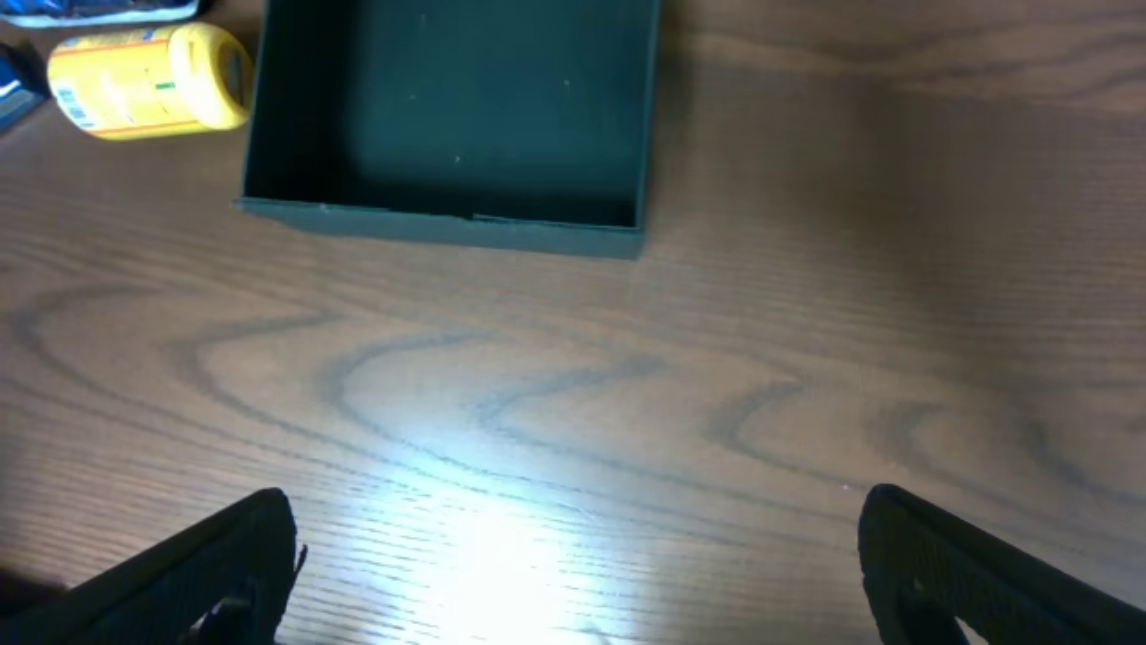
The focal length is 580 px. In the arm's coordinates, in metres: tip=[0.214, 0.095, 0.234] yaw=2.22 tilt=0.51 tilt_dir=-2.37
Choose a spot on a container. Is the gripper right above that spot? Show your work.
Container: pixel (145, 83)
Going straight down, the gripper lands at: (597, 414)
Offset right in the picture ≈ -0.244 m
Offset up in the picture ≈ 0.179 m
Picture right, in the arm's axes = (cos(yaw), sin(yaw)) = (cos(2.22), sin(2.22)) = (-0.605, 0.797)
Picture up, in the arm's axes = (-sin(yaw), cos(yaw)) = (-0.797, -0.605)
Move = offset right × picture right + offset up × picture up = -0.244 × (-0.605, 0.797) + 0.179 × (-0.797, -0.605) = (0.005, -0.303) m
New position = tip + move = (0.214, 0.095) + (0.005, -0.303) = (0.219, -0.208) m
Length of the move = √(0.005² + (-0.303)²) = 0.303 m
Lined up (within 0.02 m)? 0.303 ≥ 0.02, so no
